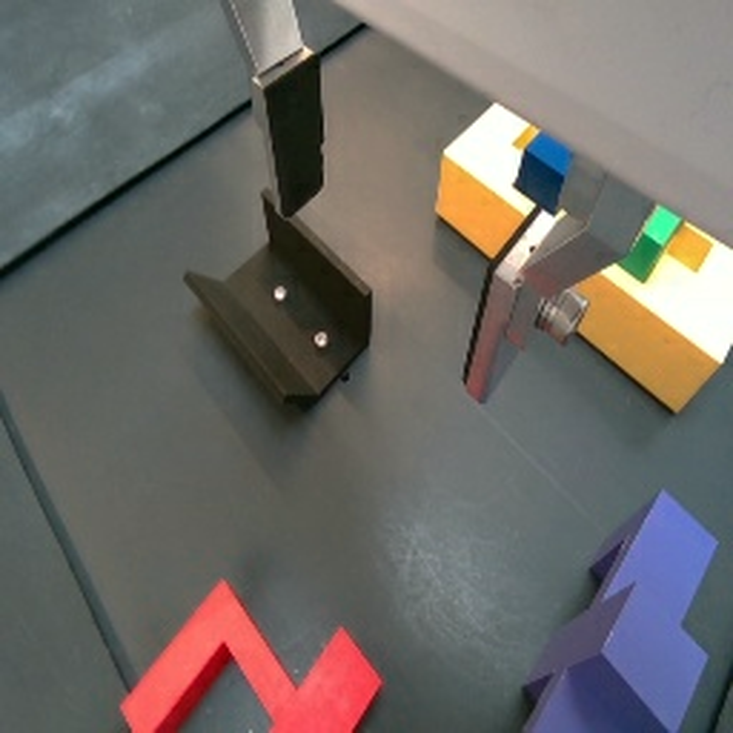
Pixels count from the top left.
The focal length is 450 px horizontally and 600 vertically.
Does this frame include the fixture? yes
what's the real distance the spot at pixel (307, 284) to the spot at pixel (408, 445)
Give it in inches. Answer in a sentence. The distance of the spot at pixel (307, 284) from the spot at pixel (408, 445) is about 5.3in.
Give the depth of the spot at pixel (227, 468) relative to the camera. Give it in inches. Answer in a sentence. Measured from the camera, the spot at pixel (227, 468) is 12.4in away.
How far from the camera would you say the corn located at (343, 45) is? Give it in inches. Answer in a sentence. I can't tell, because I don't see any corn.
